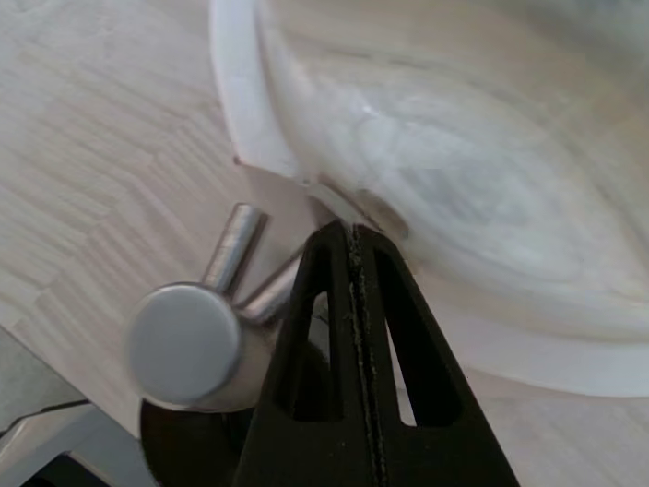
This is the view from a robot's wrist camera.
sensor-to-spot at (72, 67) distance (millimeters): 440
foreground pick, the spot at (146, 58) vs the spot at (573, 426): spot at (573, 426)
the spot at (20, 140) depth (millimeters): 432
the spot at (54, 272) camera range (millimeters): 407
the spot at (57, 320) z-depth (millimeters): 400
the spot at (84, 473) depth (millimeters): 869
